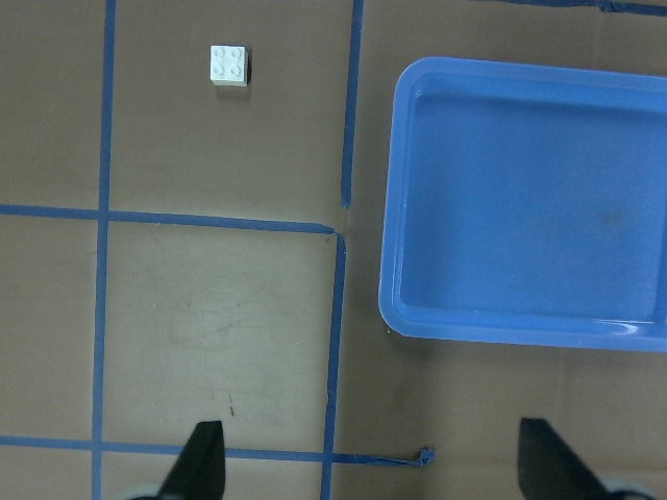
Prompt: Is the gap between the camera and the surface at (437, 101) smaller than 200 millimetres? Answer in JSON.
Response: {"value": false}

Prompt: How far is the surface at (566, 130) from me, looking through this camera (millimetres)? Roughly is fine. Answer in JSON.
Response: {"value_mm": 484}

Prompt: Please tell me the depth of the surface at (56, 104) as seen from the camera. Report lengths in millimetres. Roughly is fine. Answer in JSON.
Response: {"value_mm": 473}

Prompt: what depth is the surface at (395, 60) at
Report lengths in millimetres. Roughly is fine. Answer in JSON.
Response: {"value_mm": 477}

Prompt: Find the distance between the surface at (437, 101) and the surface at (563, 149). Report lengths in millimetres. Roughly is fine. Answer in JSON.
Response: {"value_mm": 136}

Prompt: Under 800 millimetres from the camera, the surface at (563, 149)? Answer in JSON.
Response: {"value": true}

